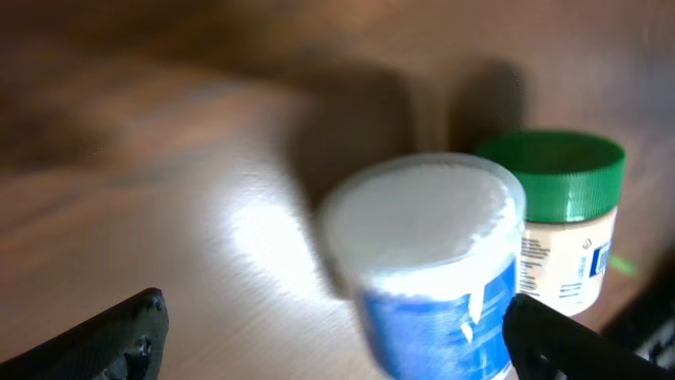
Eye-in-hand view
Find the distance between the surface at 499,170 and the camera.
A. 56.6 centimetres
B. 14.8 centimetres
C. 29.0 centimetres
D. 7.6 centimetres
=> B
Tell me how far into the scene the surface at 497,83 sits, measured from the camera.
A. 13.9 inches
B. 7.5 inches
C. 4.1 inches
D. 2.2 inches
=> B
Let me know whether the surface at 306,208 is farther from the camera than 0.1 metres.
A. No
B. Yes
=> B
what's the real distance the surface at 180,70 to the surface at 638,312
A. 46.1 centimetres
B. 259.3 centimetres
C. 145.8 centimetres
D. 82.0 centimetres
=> A
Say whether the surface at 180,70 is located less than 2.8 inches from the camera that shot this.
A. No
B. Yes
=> A
